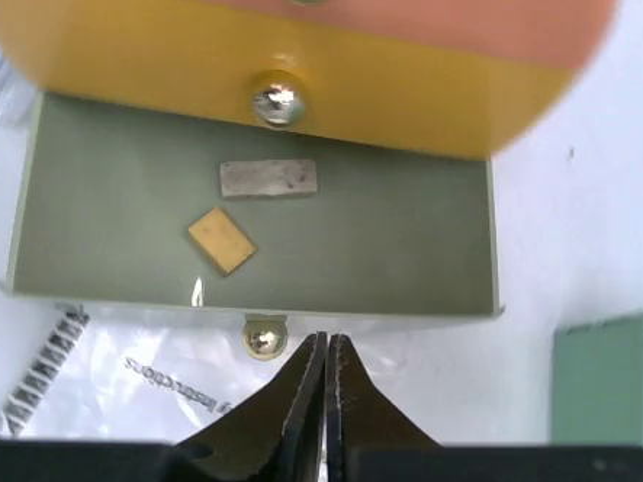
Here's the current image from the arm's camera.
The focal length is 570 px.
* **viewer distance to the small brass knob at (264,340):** 0.29 m
